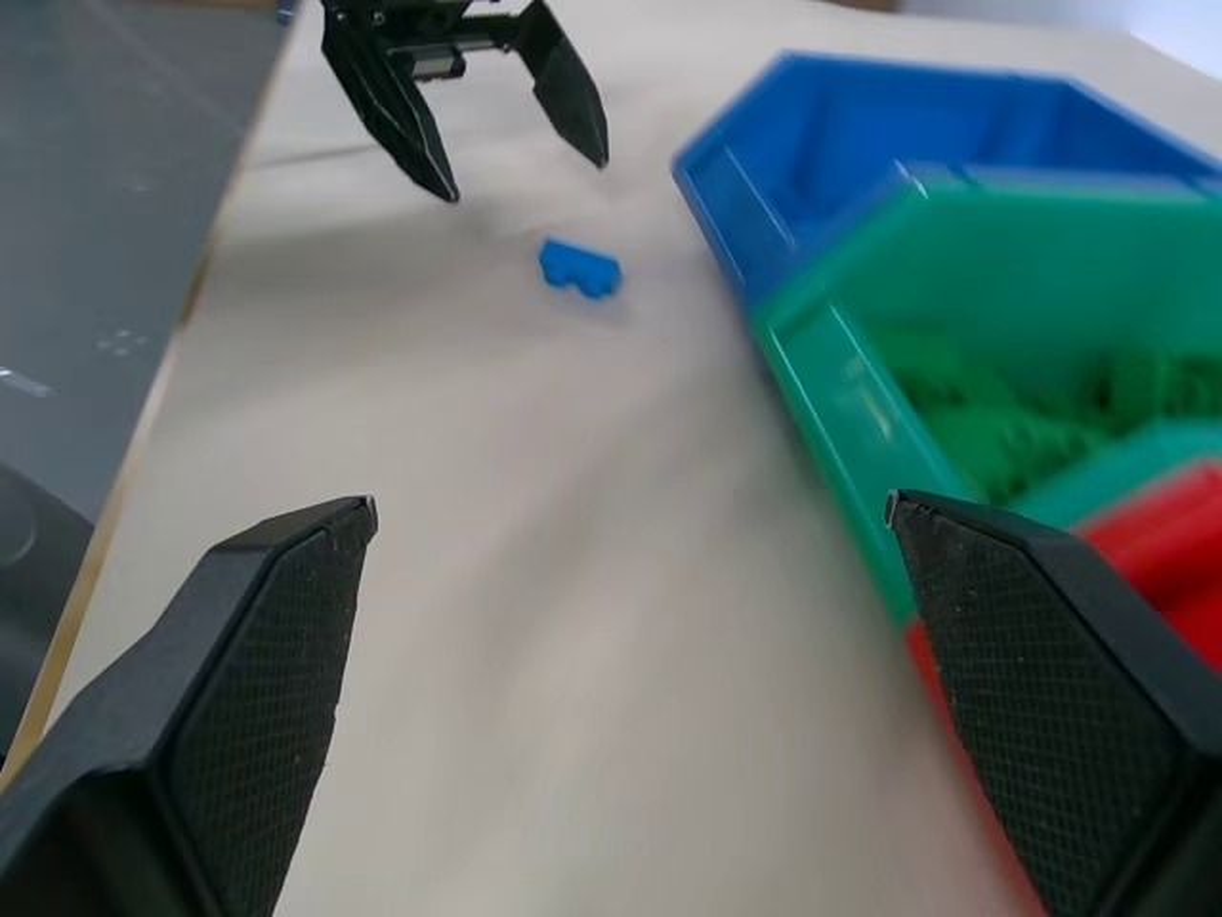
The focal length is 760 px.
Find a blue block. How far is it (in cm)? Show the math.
Location: (577, 268)
Opposite edges: (539, 258), (621, 284)
Size in the image = sqrt((621 - 539)^2 + (284 - 258)^2) = 86 px
Actual size: about 3.3 cm
Distance from the camera = focal length * actual size / size in the image = 760 * 3.3 / 86 = 29.2 cm
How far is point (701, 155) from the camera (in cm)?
31.6
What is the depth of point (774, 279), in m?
0.249
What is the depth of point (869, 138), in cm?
32.7
